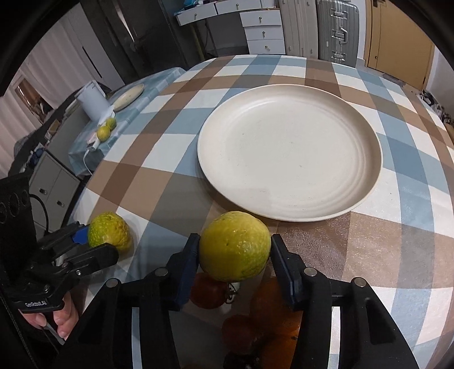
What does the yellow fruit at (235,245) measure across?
Around 0.045 m, I'd say.
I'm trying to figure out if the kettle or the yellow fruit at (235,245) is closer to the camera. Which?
The yellow fruit, I think.
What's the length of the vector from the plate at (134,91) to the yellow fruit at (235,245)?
Looks like 0.902 m.
